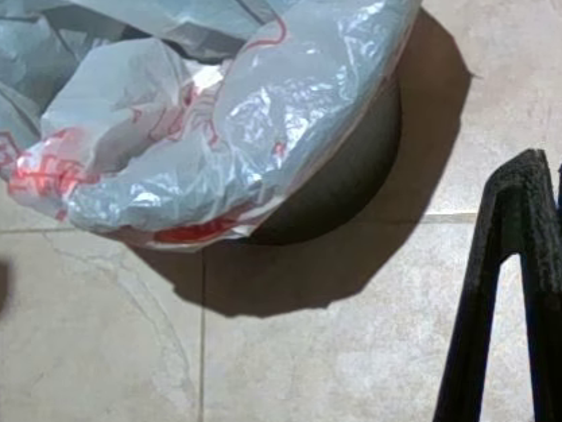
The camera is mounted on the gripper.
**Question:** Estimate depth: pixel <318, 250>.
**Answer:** Approximately 26.9 inches.

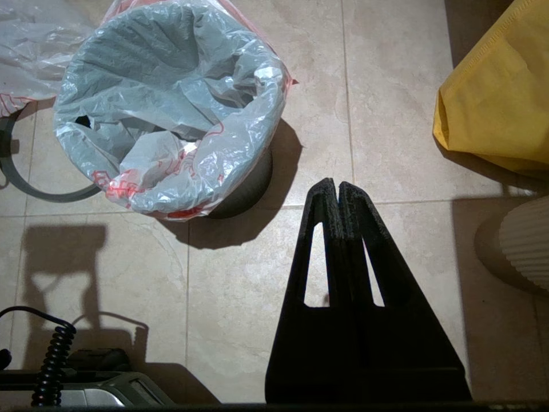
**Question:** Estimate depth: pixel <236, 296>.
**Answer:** Approximately 25.8 inches.

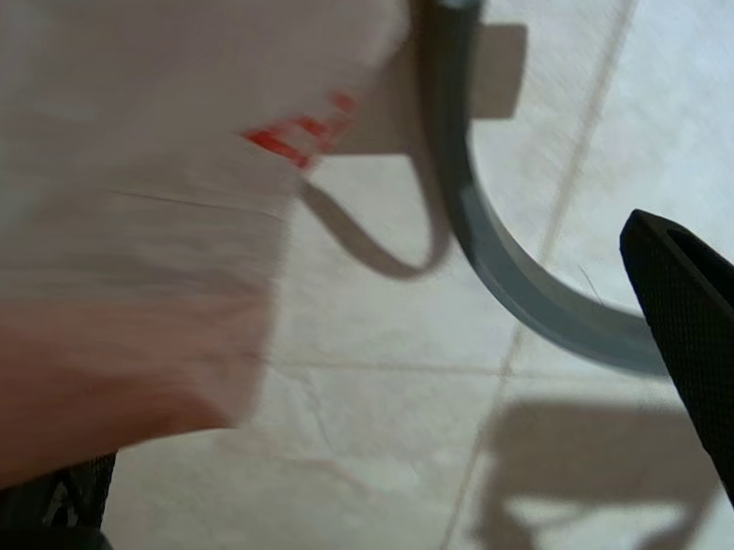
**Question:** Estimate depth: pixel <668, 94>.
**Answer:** Approximately 8.4 inches.

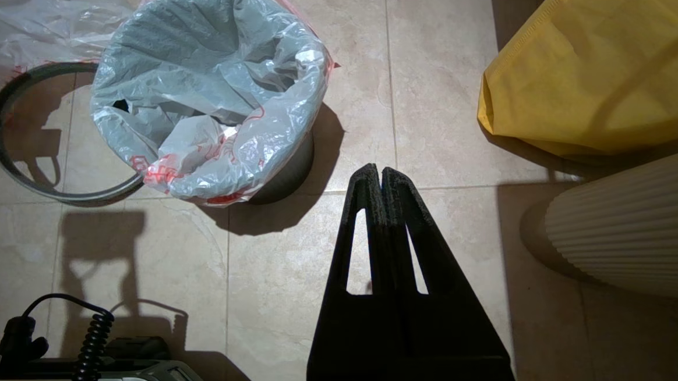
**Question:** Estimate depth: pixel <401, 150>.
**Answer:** Approximately 26.9 inches.

